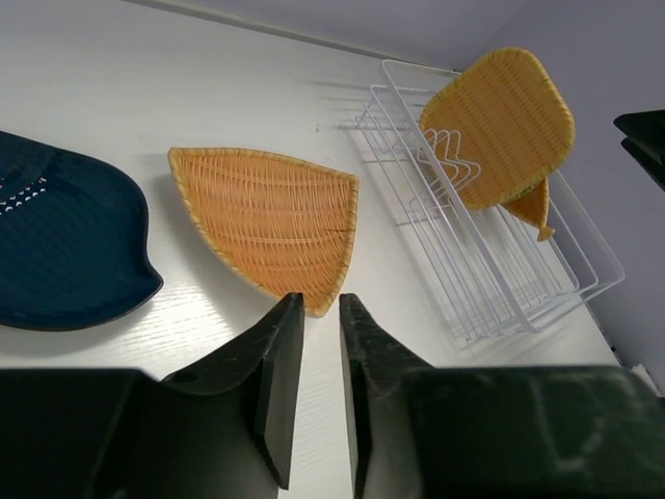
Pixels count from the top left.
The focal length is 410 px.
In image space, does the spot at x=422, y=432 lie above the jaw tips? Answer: No.
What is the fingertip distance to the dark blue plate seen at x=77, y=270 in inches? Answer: Distance is 10.8 in.
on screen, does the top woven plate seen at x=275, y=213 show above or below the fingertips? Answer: In the picture, the top woven plate seen at x=275, y=213 is above the fingertips.
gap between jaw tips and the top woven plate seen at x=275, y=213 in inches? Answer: My estimate: 11.8 in.
